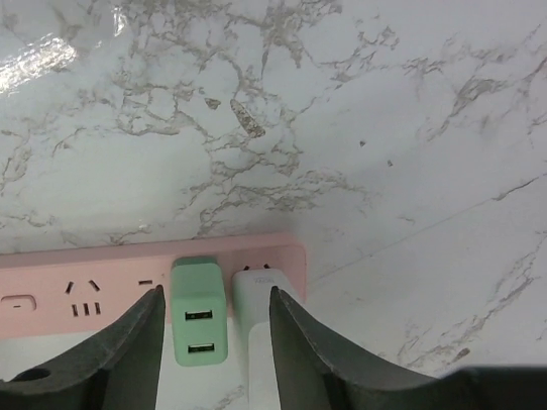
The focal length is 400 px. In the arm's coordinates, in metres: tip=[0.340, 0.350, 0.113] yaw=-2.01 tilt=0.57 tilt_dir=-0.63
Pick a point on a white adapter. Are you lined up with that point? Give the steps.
White adapter: pixel (251, 285)
Going straight down, the gripper lands at: (198, 228)
Gap right in the image: about 0.024 m
Gap up in the image: about -0.018 m
Image right, in the arm's axes = (cos(yaw), sin(yaw)) = (cos(-2.01), sin(-2.01)) = (-0.425, -0.905)
Image up, in the arm's axes = (-sin(yaw), cos(yaw)) = (0.905, -0.425)
Move = gap right * image right + gap up * image up = 0.024 * (-0.425, -0.905) + (-0.018) * (0.905, -0.425) = (-0.026, -0.014) m
Target = tip + move = (0.340, 0.350) + (-0.026, -0.014) = (0.314, 0.336) m
Length of the move = sqrt((-0.026)^2 + (-0.014)^2) = 0.030 m
Lined up (within 0.02 m)? 0.030 >= 0.02, so no
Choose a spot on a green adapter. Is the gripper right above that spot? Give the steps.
Green adapter: pixel (198, 298)
Going straight down, the gripper lands at: (198, 228)
Gap right in the image: about -0.006 m
Gap up in the image: about -0.014 m
Image right, in the arm's axes = (cos(yaw), sin(yaw)) = (cos(-2.01), sin(-2.01)) = (-0.425, -0.905)
Image up, in the arm's axes = (-sin(yaw), cos(yaw)) = (0.905, -0.425)
Move = gap right * image right + gap up * image up = -0.006 * (-0.425, -0.905) + (-0.014) * (0.905, -0.425) = (-0.010, 0.011) m
Target = tip + move = (0.340, 0.350) + (-0.010, 0.011) = (0.330, 0.361) m
Length of the move = sqrt((-0.010)^2 + 0.011^2) = 0.015 m
Lined up (within 0.02 m)? 0.015 < 0.02, so yes
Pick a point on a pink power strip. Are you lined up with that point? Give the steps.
Pink power strip: pixel (70, 290)
Going straight down, the gripper lands at: (198, 228)
Gap right in the image: about -0.074 m
Gap up in the image: about -0.026 m
Image right, in the arm's axes = (cos(yaw), sin(yaw)) = (cos(-2.01), sin(-2.01)) = (-0.425, -0.905)
Image up, in the arm's axes = (-sin(yaw), cos(yaw)) = (0.905, -0.425)
Move = gap right * image right + gap up * image up = -0.074 * (-0.425, -0.905) + (-0.026) * (0.905, -0.425) = (0.008, 0.078) m
Target = tip + move = (0.340, 0.350) + (0.008, 0.078) = (0.348, 0.428) m
Length of the move = sqrt(0.008^2 + 0.078^2) = 0.078 m
Lined up (within 0.02 m)? 0.078 >= 0.02, so no
